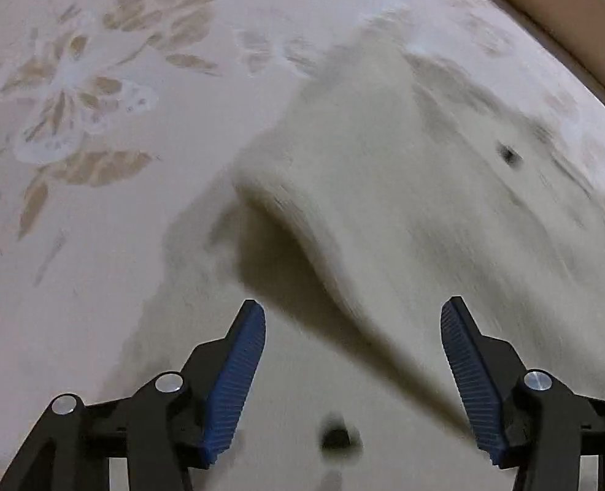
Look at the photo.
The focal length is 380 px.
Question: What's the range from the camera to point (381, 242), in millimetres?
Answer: 225

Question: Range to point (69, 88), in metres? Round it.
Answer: 0.20

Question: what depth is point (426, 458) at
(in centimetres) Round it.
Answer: 19

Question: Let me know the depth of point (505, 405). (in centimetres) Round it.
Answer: 7

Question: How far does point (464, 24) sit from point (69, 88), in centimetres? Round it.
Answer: 46

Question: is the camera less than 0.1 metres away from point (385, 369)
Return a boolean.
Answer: False

